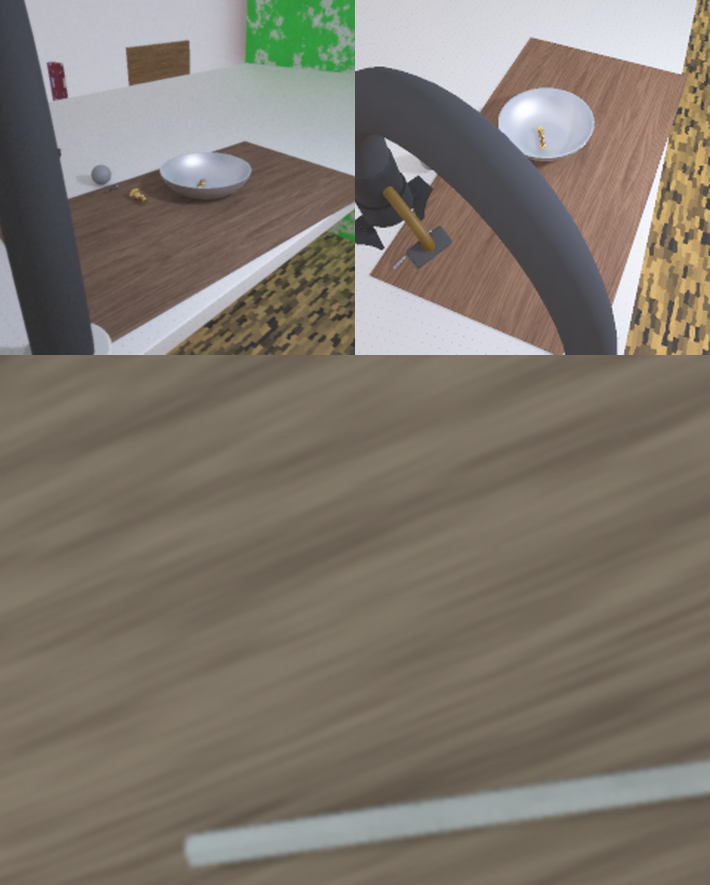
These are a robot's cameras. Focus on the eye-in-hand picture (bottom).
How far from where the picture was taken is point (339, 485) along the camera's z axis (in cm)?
11.4

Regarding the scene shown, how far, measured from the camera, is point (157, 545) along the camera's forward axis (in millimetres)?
120

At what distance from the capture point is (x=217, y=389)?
0.367ft

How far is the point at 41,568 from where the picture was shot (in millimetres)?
124

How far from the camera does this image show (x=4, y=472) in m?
0.119

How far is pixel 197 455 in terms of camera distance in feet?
0.378

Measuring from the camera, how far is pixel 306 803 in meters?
0.133
